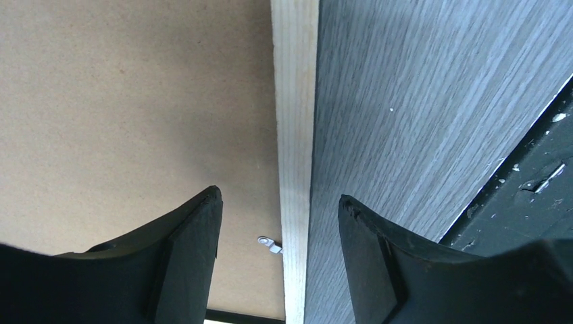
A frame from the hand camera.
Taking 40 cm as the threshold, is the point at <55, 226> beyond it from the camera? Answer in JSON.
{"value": false}
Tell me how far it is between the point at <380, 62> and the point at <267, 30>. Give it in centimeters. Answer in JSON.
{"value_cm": 4.5}
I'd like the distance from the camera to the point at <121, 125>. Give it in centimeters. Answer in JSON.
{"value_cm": 14.8}
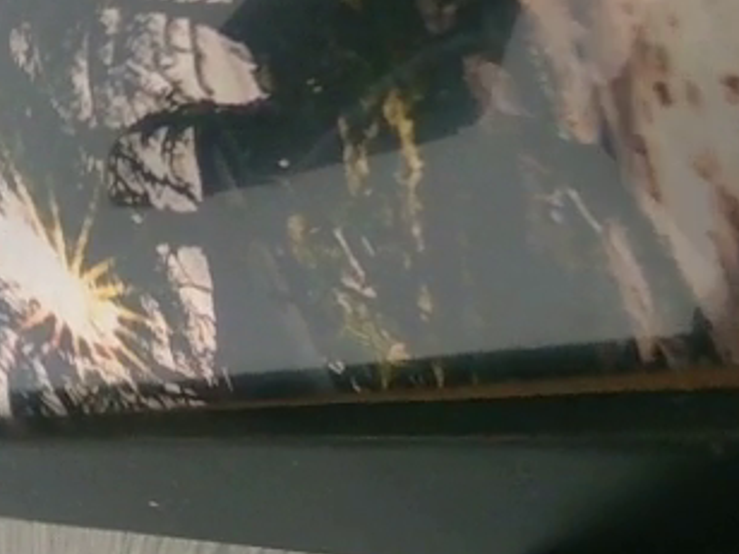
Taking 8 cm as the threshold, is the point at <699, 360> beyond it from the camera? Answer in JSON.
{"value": true}
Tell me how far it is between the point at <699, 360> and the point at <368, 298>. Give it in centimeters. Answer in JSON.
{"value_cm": 3.3}
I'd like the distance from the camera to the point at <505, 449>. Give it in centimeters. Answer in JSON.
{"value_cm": 11.0}
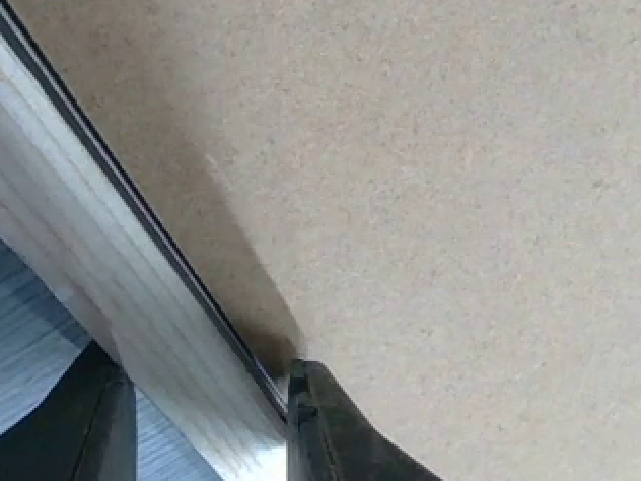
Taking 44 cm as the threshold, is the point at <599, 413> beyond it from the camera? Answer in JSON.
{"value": false}
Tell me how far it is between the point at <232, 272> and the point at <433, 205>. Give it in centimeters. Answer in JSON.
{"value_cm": 3.4}
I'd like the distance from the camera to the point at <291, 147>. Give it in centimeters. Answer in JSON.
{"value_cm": 12.5}
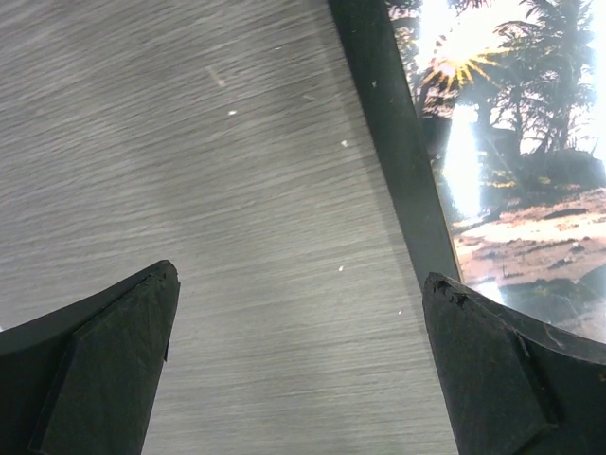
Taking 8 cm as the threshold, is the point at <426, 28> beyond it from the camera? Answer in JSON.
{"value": true}
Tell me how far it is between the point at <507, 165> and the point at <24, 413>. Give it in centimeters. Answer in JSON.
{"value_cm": 18.6}
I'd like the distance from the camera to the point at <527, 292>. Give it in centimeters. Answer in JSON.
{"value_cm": 20.8}
